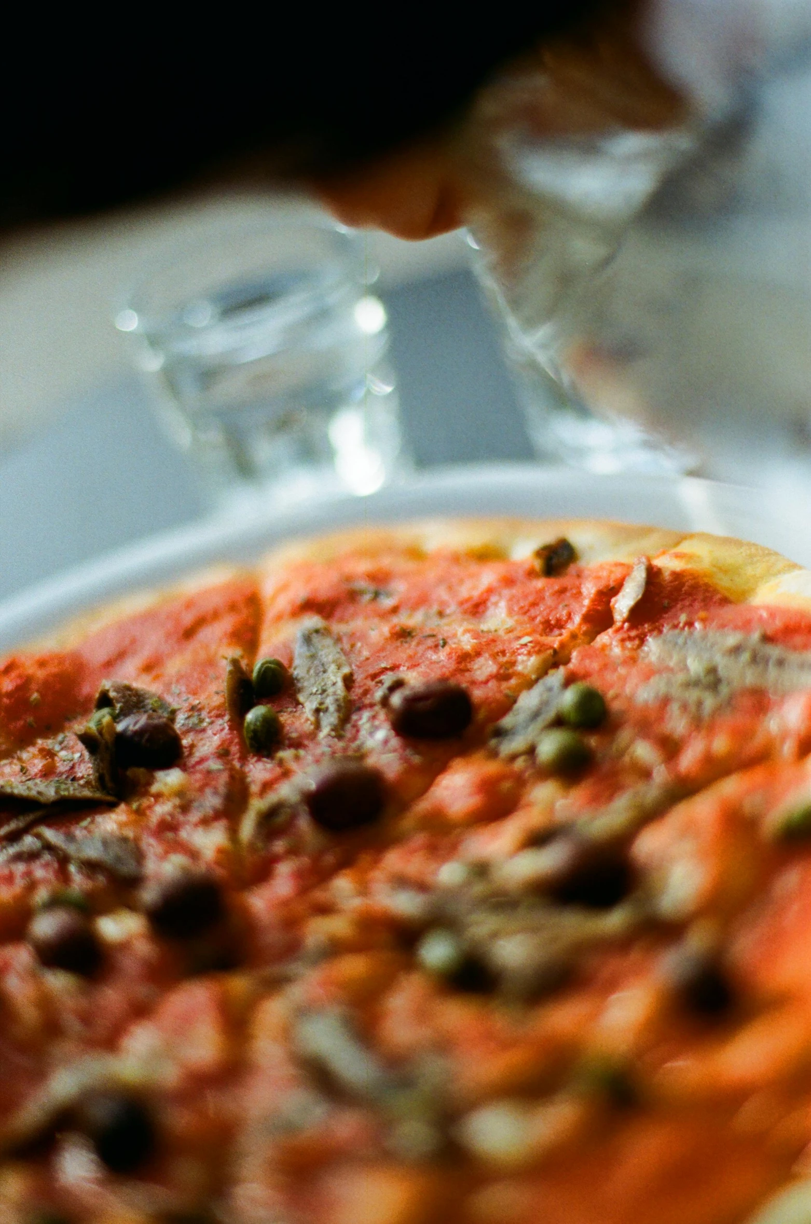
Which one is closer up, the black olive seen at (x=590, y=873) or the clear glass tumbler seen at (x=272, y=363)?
the black olive
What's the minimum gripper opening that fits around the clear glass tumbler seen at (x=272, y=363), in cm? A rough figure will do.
8 centimetres
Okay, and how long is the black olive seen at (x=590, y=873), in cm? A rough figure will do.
2 centimetres
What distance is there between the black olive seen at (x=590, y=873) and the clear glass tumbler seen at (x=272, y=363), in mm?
273 millimetres
